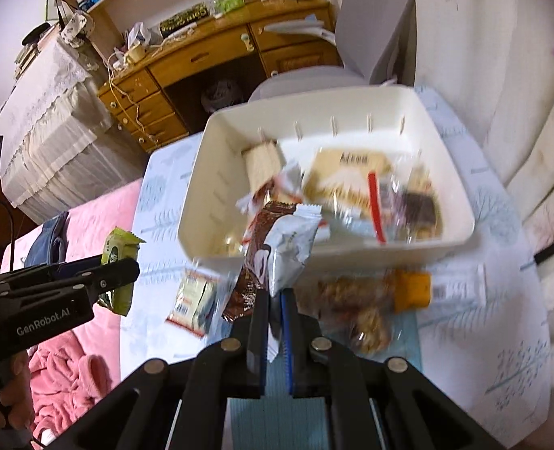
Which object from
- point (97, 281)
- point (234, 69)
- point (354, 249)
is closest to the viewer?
point (97, 281)

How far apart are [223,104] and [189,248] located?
131.3 cm

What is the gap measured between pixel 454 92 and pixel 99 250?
0.958 m

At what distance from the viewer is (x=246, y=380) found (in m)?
0.065

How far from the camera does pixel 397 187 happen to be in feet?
0.814

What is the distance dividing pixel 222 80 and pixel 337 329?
1592mm

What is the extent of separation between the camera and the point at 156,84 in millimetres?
914

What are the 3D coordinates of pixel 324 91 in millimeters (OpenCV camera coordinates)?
(66, -186, 305)

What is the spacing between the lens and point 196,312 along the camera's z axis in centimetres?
28.8

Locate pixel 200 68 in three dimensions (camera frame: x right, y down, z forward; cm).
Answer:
(-33.0, -68.7, 88.8)

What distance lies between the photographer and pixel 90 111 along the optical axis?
933mm

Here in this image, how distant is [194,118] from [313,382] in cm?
142.7

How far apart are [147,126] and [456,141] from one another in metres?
1.320

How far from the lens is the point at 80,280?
0.340 ft

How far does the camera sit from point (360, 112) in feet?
1.074

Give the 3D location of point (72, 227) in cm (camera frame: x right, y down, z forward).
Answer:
(-76.5, 0.2, 69.4)

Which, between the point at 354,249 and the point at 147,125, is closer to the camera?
the point at 354,249

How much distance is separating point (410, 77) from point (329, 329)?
0.602 metres

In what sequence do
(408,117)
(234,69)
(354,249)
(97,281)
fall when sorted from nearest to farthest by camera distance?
(97,281)
(354,249)
(408,117)
(234,69)

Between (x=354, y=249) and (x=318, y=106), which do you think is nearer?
(x=354, y=249)

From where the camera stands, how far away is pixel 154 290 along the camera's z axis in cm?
32.8

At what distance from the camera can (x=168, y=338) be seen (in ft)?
0.942

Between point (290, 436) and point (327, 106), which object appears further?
point (327, 106)
